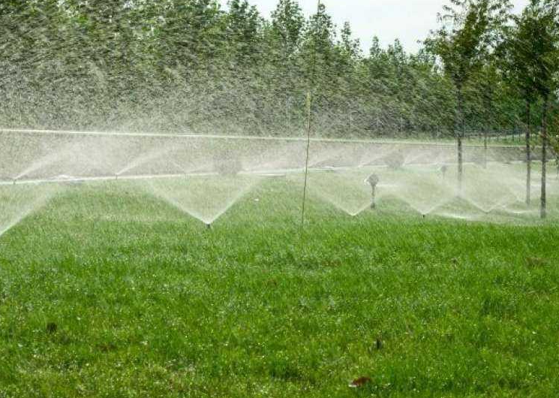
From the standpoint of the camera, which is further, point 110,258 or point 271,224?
point 271,224

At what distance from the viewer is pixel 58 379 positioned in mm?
3823

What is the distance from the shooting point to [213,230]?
8504mm

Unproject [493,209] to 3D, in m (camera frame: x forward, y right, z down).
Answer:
(17.26, 5.21, 0.25)

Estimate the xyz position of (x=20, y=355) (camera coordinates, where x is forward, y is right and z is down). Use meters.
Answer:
(4.13, -1.51, 0.91)

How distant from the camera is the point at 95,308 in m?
5.06

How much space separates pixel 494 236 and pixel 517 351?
151 inches

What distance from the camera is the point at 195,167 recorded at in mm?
24092

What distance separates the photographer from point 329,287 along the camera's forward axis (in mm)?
5642

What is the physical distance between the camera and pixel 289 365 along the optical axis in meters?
4.05

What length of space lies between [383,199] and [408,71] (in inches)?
1445

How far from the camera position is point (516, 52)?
17.3 meters

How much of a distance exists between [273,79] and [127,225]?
29641 mm

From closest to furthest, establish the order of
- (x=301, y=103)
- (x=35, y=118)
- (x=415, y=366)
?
(x=415, y=366)
(x=35, y=118)
(x=301, y=103)

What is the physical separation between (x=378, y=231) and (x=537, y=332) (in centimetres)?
387

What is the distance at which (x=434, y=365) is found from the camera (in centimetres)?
407

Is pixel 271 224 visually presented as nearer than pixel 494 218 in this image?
Yes

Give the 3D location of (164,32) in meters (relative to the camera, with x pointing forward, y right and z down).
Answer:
(29.64, -4.84, -7.01)

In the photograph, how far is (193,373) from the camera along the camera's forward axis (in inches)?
155

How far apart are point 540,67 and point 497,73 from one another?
1777 mm

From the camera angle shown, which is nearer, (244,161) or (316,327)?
(316,327)

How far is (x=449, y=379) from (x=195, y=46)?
90.9 ft

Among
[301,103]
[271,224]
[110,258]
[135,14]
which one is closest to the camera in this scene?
[110,258]
